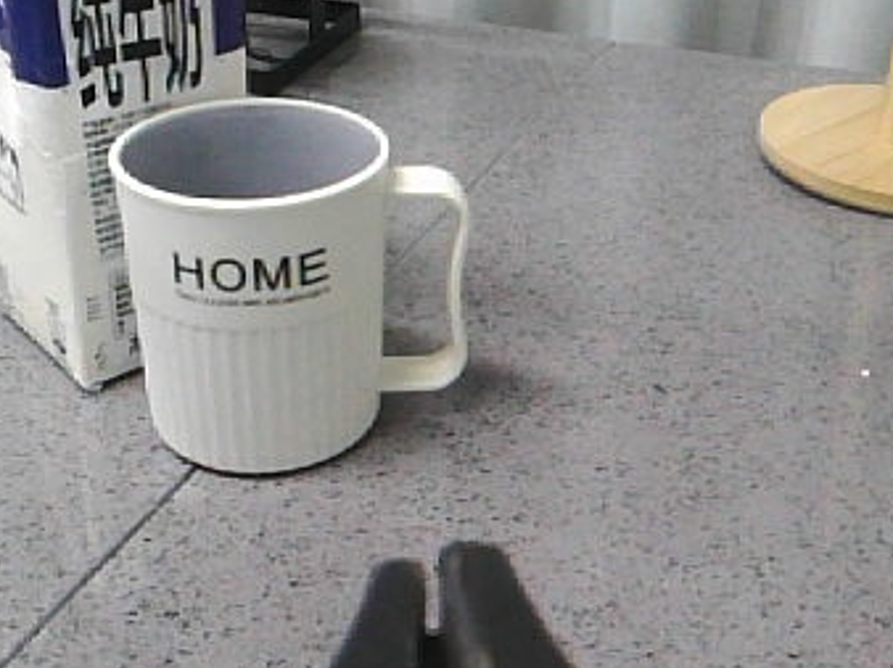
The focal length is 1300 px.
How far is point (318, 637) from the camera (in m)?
0.346
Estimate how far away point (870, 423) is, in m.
0.433
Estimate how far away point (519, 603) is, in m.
0.101
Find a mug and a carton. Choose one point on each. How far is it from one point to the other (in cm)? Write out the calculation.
Mug: at (262, 289), depth: about 36.8 cm
Carton: at (83, 64), depth: about 38.8 cm
Offset across the image: about 8.7 cm
Depth offset = 38.8 - 36.8 = 2.0 cm
Straight-line distance = sqrt(offset across the image^2 + depth offset^2) = sqrt(8.7^2 + 2.0^2) = 8.9 cm
